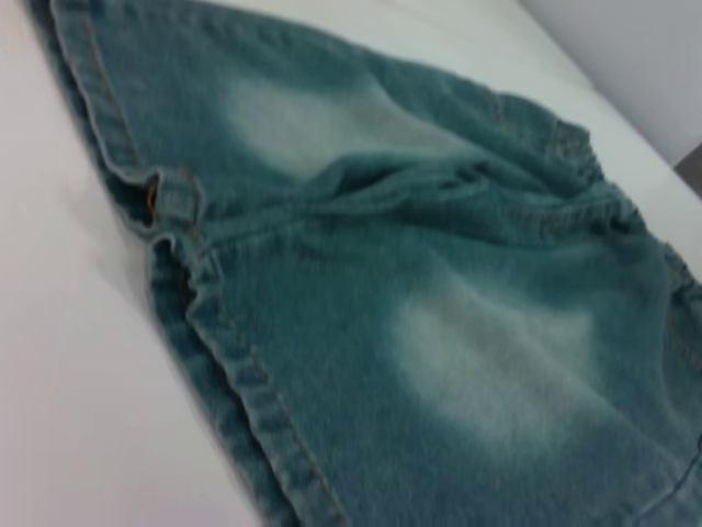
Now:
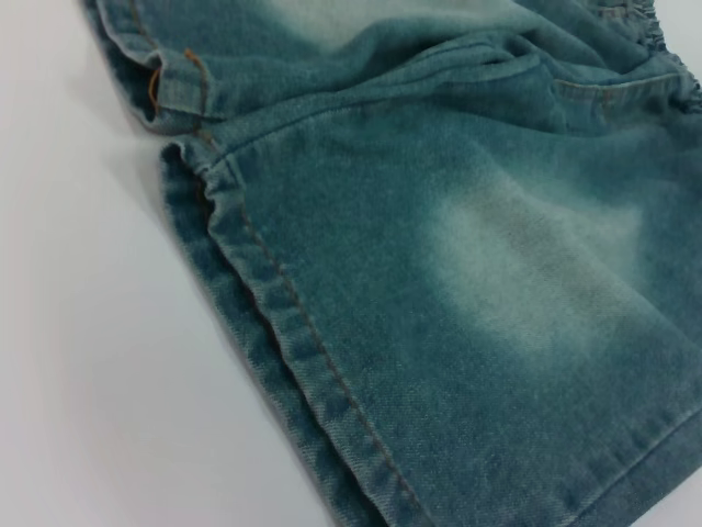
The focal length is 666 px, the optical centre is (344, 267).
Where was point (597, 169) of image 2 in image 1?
[548, 281]
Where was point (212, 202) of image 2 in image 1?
[194, 290]
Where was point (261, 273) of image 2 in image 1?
[233, 354]
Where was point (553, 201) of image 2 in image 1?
[507, 306]
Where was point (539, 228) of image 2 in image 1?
[494, 328]
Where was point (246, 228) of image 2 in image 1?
[220, 315]
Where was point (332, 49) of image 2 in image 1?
[305, 178]
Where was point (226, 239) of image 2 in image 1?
[202, 323]
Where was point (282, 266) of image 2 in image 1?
[253, 349]
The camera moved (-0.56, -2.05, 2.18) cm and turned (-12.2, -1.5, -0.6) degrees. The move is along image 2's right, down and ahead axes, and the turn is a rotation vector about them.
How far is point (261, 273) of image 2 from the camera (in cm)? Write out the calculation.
Match in image 1: (233, 354)
Lens distortion: small
With the camera's turn undone = (233, 354) rotated by (12.2, 1.5, 0.6) degrees = (251, 210)
Parallax in y = 210 - 273 = -63 px
Pixels from centre = 210 - 267 = -57 px
Depth = (focal length × move down - pixels from centre × move ahead) / parallax = (666 × (-2.05) - (-57) × 2.18) / (-63) = (-1365.3 - (-124.26)) / (-63) = -1241.04 / (-63) = 19.7 cm
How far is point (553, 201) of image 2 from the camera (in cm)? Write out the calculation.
Match in image 1: (507, 306)
Lens distortion: small
With the camera's turn undone = (507, 306) rotated by (12.2, 1.5, 0.6) degrees = (528, 165)
Parallax in y = 165 - 201 = -36 px
Pixels from centre = 165 - 267 = -102 px
Depth = (focal length × move down - pixels from centre × move ahead) / parallax = (666 × (-2.05) - (-102) × 2.18) / (-36) = (-1365.3 - (-222.36)) / (-36) = -1142.94 / (-36) = 31.7 cm
